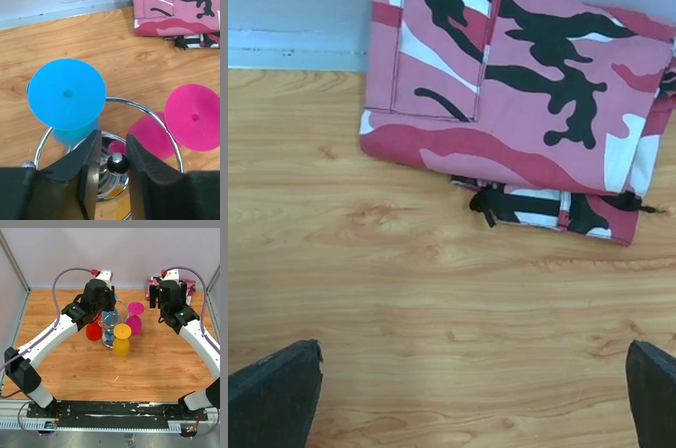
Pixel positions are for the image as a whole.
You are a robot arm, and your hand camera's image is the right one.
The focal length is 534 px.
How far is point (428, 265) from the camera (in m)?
0.452
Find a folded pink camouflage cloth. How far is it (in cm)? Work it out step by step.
Pixel: (518, 103)
Edges: (366, 87), (664, 128)
Size in pixels = sqrt((664 - 366)**2 + (128 - 87)**2) = 301 px
Real size ~ 26.0 cm
Depth = focal length * real size / size in pixels = 534 * 26.0 / 301 = 46.1 cm
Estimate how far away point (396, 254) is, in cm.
45.0
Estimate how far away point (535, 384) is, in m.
0.438
